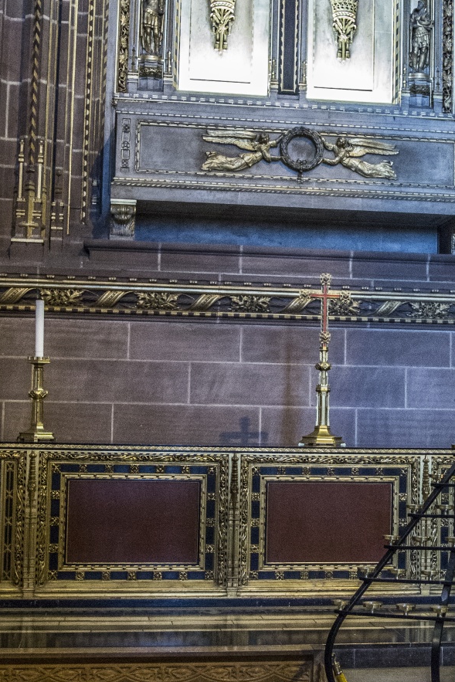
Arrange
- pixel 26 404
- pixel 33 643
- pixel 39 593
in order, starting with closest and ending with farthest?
1. pixel 33 643
2. pixel 39 593
3. pixel 26 404

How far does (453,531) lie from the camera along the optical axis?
744 centimetres

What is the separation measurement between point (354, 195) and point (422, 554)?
124 inches

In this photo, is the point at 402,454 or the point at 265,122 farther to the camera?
the point at 265,122

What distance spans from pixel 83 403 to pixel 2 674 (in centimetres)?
425

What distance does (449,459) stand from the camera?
24.9 feet

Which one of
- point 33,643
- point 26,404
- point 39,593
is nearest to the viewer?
point 33,643

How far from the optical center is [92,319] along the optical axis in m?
8.98

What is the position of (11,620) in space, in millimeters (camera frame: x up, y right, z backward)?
(-1490, -1146, -6777)

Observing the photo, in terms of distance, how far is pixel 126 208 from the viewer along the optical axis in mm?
9257

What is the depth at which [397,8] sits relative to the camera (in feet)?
33.3

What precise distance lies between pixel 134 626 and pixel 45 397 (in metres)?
2.09

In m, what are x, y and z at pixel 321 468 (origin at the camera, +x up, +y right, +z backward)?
(-0.77, 0.57, -7.51)

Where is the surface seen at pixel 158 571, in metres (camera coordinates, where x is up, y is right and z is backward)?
(-1.36, -0.40, -7.39)

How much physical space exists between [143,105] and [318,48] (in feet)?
5.46

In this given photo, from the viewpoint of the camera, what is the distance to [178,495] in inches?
292

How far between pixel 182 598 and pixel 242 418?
204cm

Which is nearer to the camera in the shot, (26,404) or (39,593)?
(39,593)

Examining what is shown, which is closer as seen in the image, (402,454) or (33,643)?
(33,643)

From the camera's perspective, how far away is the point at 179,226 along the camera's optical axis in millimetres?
9714

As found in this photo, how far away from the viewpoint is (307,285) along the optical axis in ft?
30.1

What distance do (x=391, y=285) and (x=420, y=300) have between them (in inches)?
10.9

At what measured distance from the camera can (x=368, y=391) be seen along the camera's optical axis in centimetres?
918
